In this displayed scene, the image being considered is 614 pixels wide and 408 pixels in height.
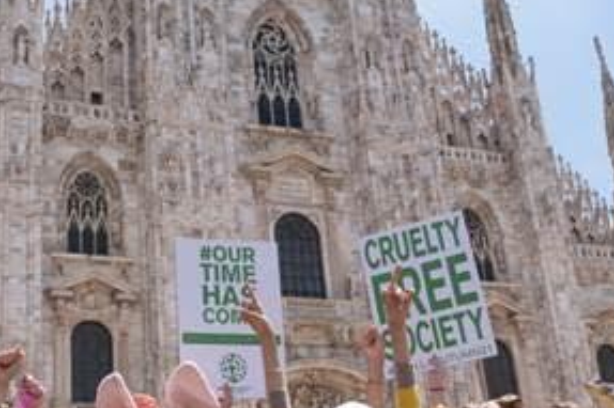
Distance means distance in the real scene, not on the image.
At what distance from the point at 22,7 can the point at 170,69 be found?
3.56m

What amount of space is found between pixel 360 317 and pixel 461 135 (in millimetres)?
6532

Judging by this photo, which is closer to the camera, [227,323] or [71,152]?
[227,323]

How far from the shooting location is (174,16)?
21.2 m

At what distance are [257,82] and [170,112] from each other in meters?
3.38

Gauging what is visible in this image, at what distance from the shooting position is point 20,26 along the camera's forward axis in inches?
750

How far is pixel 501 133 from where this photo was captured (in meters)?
24.9

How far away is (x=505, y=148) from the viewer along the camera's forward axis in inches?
972

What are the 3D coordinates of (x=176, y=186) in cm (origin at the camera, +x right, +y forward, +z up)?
(-285, 1945, 38)

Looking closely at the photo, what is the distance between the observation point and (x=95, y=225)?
19254 millimetres

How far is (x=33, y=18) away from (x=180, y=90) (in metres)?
3.64

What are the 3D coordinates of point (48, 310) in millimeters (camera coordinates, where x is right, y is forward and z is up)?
(-5191, 17644, -2145)

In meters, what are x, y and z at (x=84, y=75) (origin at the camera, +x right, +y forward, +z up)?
(-5.16, 20.52, 2.99)

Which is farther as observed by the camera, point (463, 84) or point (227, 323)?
point (463, 84)

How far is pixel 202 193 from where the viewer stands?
1968cm

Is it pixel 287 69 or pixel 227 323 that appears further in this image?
pixel 287 69

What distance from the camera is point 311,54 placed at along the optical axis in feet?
77.2

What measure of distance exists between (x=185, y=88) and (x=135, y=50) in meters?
1.75

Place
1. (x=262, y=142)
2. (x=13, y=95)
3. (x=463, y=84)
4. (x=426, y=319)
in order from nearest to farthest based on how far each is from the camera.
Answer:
(x=426, y=319) < (x=13, y=95) < (x=262, y=142) < (x=463, y=84)

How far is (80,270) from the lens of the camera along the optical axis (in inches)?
718

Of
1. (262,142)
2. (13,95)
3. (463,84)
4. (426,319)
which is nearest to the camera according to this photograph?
(426,319)

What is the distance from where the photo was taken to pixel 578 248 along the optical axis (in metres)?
24.3

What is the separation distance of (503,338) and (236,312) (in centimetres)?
1654
